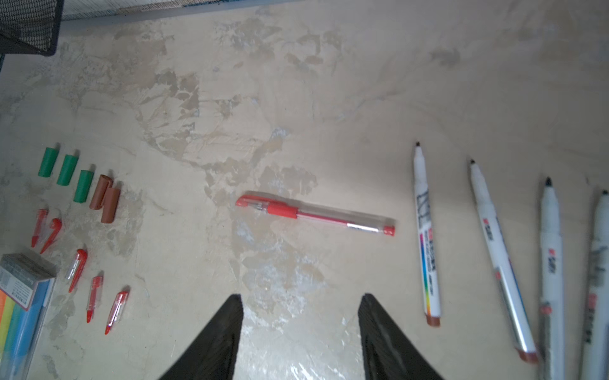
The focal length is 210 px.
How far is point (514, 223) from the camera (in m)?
0.161
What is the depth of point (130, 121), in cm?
29.0
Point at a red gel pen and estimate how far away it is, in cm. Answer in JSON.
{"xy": [98, 280], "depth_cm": 26.4}
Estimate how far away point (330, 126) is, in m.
0.210
